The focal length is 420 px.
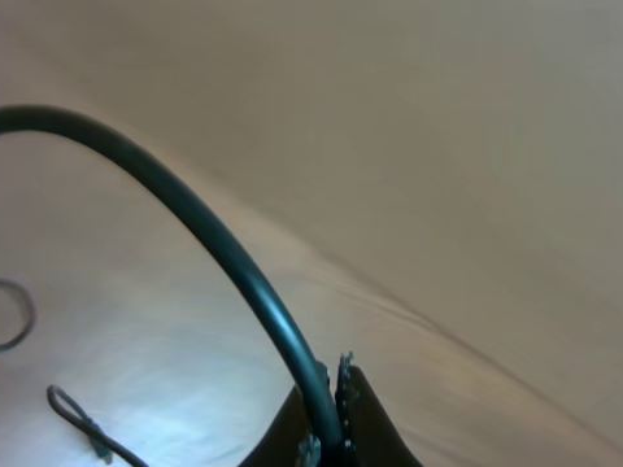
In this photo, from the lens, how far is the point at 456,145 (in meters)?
0.38

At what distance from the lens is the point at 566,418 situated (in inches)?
29.77

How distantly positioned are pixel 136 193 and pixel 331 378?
0.31m

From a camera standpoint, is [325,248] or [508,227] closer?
[508,227]

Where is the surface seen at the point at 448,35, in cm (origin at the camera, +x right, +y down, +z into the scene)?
(10.1, -14.6, 30.4)

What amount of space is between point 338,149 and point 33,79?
1.065ft

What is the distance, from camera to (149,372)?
41.5cm

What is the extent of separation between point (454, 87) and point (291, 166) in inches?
7.67

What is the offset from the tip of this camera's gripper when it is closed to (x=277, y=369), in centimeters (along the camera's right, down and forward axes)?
(-4.4, 12.1, 39.1)

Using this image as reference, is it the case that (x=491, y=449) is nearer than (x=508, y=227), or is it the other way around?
(x=508, y=227)

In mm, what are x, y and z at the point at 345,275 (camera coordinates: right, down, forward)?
(49, 59, 587)

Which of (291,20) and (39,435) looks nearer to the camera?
(291,20)

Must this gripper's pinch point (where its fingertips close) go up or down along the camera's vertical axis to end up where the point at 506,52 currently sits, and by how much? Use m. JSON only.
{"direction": "up", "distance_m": 0.167}

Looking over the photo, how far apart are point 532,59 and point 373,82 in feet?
0.40

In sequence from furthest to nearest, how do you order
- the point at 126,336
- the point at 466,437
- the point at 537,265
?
the point at 466,437, the point at 537,265, the point at 126,336

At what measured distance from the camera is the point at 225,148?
0.47m

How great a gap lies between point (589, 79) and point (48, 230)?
18.88 inches

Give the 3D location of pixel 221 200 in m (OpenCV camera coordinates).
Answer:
(-0.109, -0.040, 0.522)

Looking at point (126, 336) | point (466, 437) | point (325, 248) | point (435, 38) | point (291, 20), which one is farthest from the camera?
point (466, 437)

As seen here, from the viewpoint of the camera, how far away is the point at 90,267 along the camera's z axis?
41.9 cm

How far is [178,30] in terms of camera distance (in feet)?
1.22

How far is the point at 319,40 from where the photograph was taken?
13.36 inches

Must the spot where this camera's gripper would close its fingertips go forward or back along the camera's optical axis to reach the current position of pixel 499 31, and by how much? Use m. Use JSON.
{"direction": "forward", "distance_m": 0.195}

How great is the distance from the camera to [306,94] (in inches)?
15.07

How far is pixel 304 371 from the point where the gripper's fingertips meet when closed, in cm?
2.4

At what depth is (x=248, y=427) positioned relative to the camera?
44.6 centimetres

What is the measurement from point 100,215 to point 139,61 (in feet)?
0.52
